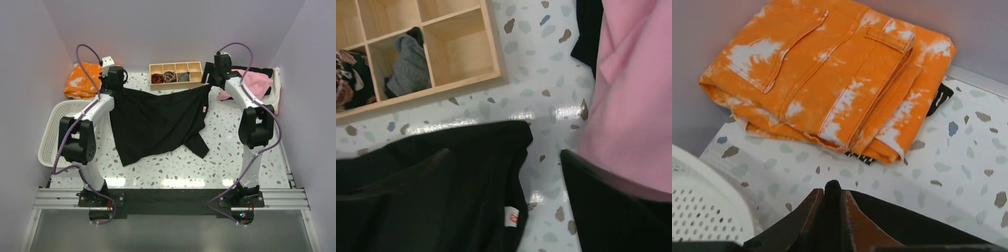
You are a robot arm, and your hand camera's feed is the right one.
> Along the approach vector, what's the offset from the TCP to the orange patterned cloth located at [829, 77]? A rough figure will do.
8 inches
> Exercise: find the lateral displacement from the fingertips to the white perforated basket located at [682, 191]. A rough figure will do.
left 8 inches
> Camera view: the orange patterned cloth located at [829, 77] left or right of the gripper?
left
